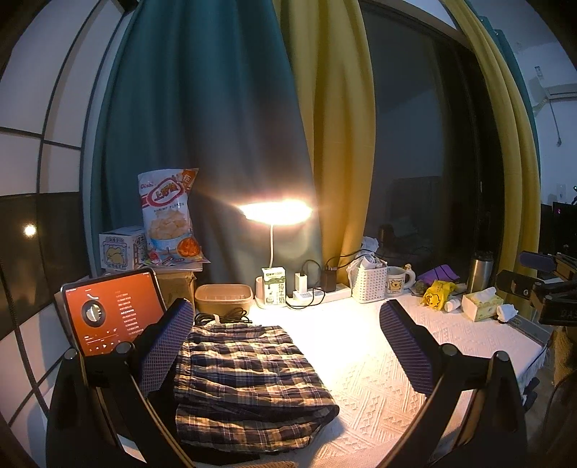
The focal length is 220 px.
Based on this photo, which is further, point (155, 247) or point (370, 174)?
point (370, 174)

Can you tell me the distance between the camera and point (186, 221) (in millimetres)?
572

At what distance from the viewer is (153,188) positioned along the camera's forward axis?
559 millimetres

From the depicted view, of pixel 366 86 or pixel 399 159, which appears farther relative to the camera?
pixel 399 159

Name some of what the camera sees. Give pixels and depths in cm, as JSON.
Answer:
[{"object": "white textured tablecloth", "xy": [378, 389], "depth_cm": 30.1}, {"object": "tablet", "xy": [111, 313], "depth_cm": 33.4}, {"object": "lit desk lamp", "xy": [273, 213], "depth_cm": 54.7}]

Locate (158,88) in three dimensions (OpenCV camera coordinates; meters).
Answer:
(-0.417, -0.480, 0.502)

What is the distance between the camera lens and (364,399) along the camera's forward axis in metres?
0.285

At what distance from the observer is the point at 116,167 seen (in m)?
0.516

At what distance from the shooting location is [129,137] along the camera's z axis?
0.513 meters

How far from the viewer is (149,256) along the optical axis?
53.8 cm

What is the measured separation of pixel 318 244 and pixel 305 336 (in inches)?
10.93

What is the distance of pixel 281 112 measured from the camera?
0.511 meters

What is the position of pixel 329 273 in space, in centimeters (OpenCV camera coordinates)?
(13.3, 11.4, 67.6)

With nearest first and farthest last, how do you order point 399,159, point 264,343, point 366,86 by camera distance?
point 264,343
point 366,86
point 399,159

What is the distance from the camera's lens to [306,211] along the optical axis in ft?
1.927

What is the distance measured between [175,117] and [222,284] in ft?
1.825

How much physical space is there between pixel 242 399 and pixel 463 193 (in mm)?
1371

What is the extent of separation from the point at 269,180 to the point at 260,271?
0.926 ft
